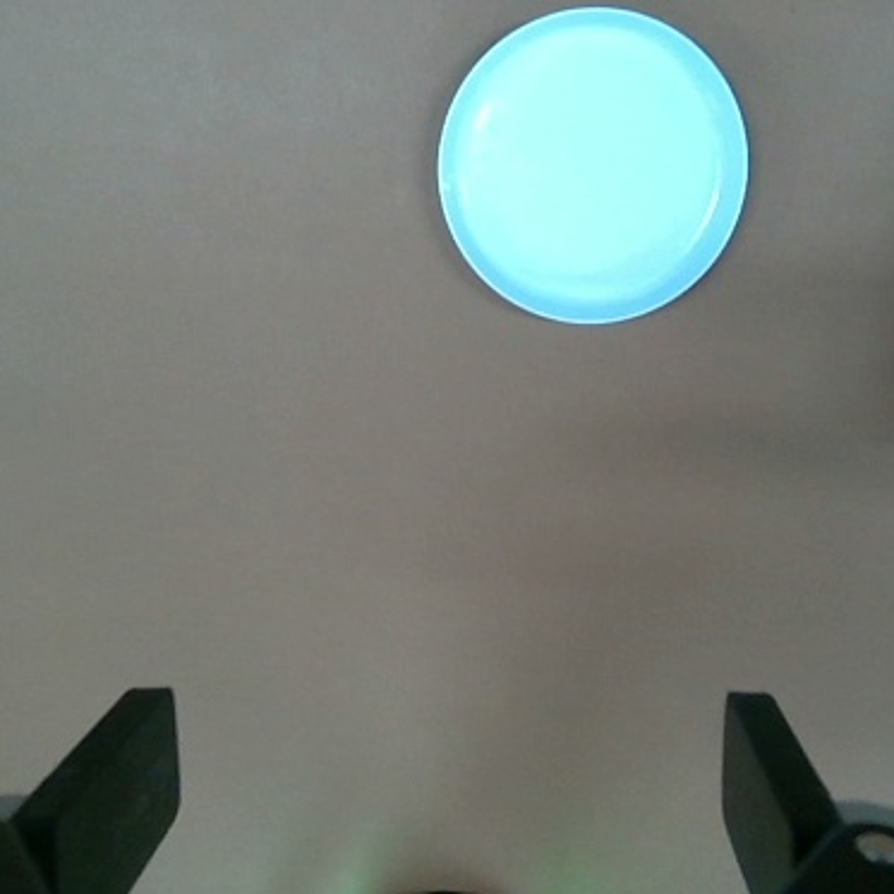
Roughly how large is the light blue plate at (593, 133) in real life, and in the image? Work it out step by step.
True size ≈ 18.5 cm
Opposite edges: (593, 8), (593, 322)
Size in pixels = 322 - 8 = 314 px
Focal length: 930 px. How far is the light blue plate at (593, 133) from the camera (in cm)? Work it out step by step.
Distance = focal length × true size / size in pixels = 930 × 18.5 / 314 = 54.8 cm
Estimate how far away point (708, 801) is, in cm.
68.4
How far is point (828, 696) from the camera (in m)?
0.660
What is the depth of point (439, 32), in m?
0.557
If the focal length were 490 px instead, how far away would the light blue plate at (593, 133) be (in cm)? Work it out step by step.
Distance = focal length × true size / size in pixels = 490 × 18.5 / 314 = 28.9 cm
